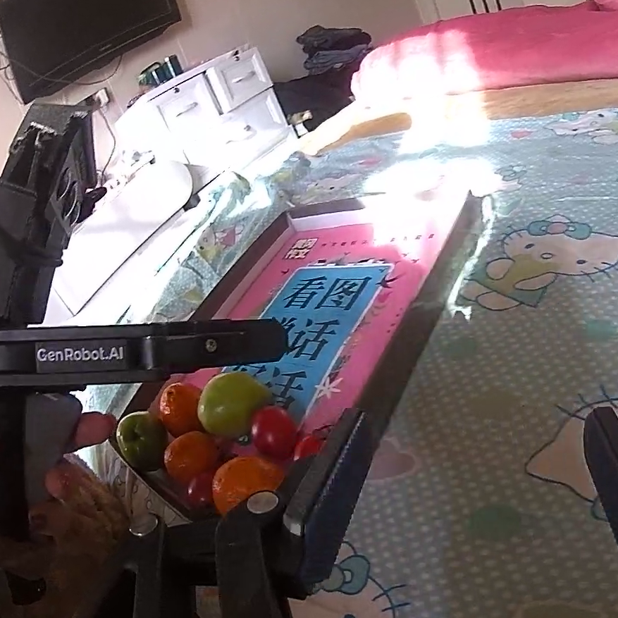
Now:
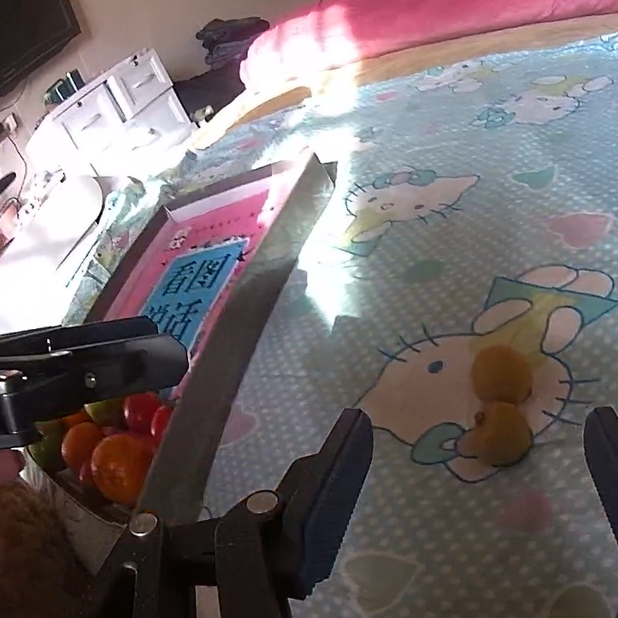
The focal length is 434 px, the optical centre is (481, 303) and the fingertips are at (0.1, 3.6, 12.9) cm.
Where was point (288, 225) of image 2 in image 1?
[443, 258]
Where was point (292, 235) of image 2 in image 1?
[445, 269]
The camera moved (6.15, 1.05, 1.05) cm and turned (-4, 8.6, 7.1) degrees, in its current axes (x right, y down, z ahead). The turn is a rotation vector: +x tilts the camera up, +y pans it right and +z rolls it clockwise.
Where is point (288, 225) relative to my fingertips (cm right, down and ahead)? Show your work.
Same point in image 1: (443, 258)
Lens distortion: too large to triangulate
Depth ≈ 27.5 cm
Right of the camera ≈ -13.3 cm
Down from the camera ≈ -5.4 cm
Offset = (right, down, depth) - fingertips = (-13.3, -5.4, 27.5) - (0.1, 3.6, 12.9) = (-13.4, -9.0, 14.6) cm
Between the fingers? no
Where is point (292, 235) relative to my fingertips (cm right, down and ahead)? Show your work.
Same point in image 1: (445, 269)
Lens distortion: too large to triangulate
Depth ≈ 27.8 cm
Right of the camera ≈ -13.1 cm
Down from the camera ≈ -4.7 cm
Offset = (right, down, depth) - fingertips = (-13.1, -4.7, 27.8) - (0.1, 3.6, 12.9) = (-13.2, -8.3, 14.9) cm
Between the fingers? no
